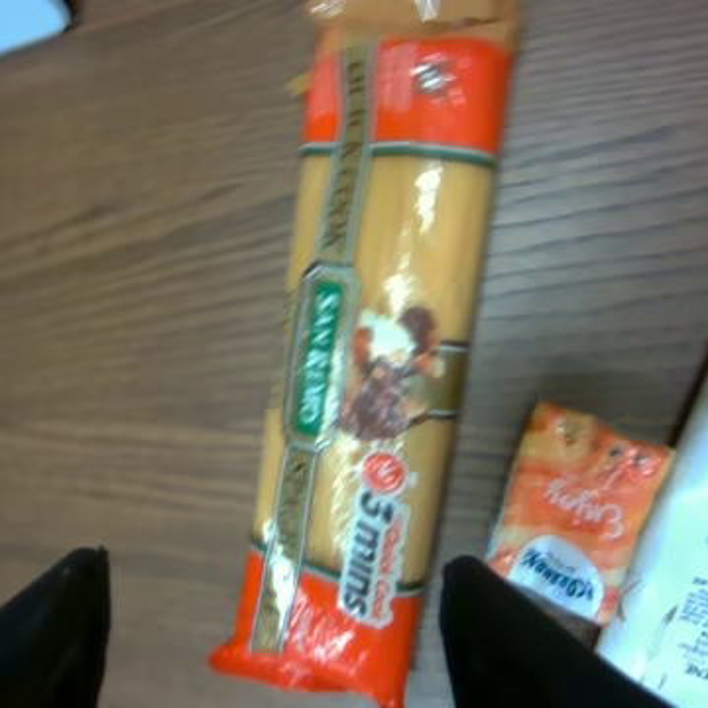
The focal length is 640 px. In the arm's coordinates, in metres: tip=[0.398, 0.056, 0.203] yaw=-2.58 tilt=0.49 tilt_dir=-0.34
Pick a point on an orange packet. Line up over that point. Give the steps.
Orange packet: at (587, 474)
Where the gripper would land: (415, 416)
Gap right in the picture: about 0.065 m
Gap up in the picture: about -0.021 m
Picture right, in the arm's axes = (cos(yaw), sin(yaw)) = (cos(-2.58), sin(-2.58)) = (-0.846, -0.533)
Picture up, in the arm's axes = (-sin(yaw), cos(yaw)) = (0.533, -0.846)
Move = gap right * picture right + gap up * picture up = 0.065 * (-0.846, -0.533) + (-0.021) * (0.533, -0.846) = (-0.066, -0.017) m
Goal = tip + move = (0.398, 0.056) + (-0.066, -0.017) = (0.332, 0.039) m
Distance to move = sqrt((-0.066)^2 + (-0.017)^2) = 0.068 m
Lined up to begin with (within 0.02 m)? 0.068 >= 0.02, so no
